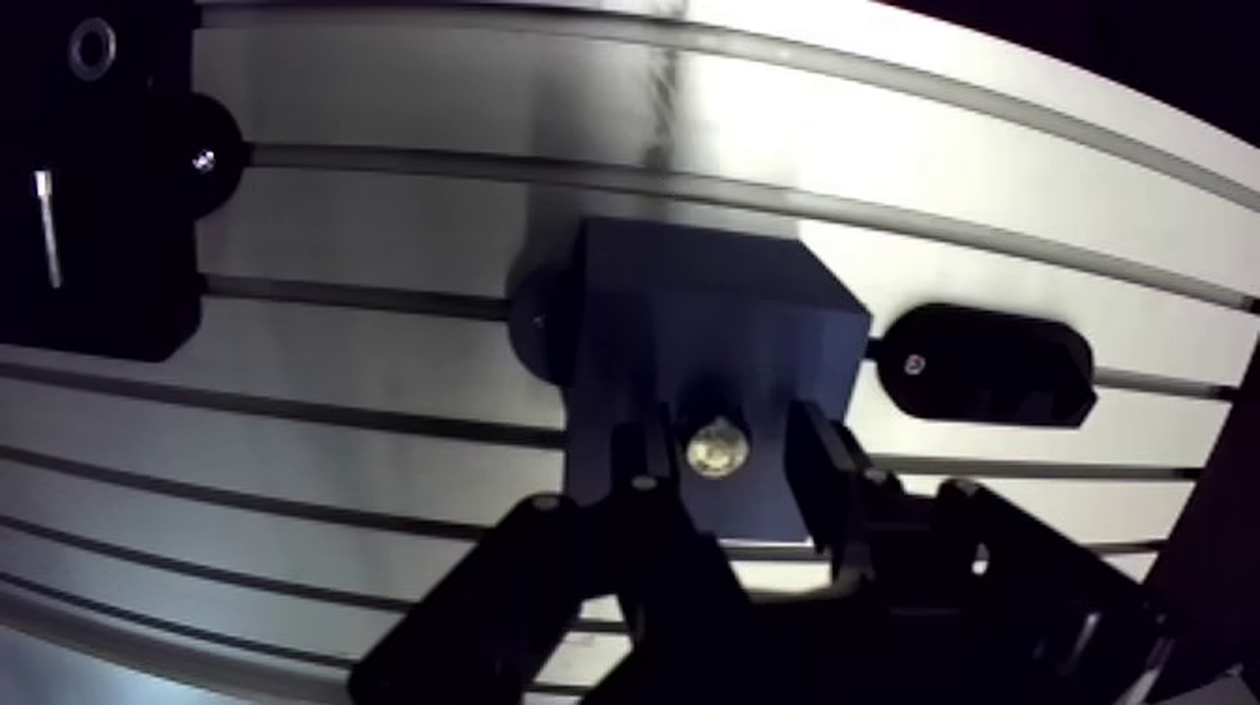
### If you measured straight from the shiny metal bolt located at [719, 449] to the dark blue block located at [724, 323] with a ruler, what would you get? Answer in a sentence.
Measured point to point, the shiny metal bolt located at [719, 449] and the dark blue block located at [724, 323] are 32 mm apart.

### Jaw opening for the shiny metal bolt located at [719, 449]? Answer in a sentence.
The physical width of the shiny metal bolt located at [719, 449] comes out to 15 mm.

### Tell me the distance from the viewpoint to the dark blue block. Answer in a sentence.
The dark blue block is at a depth of 175 mm.

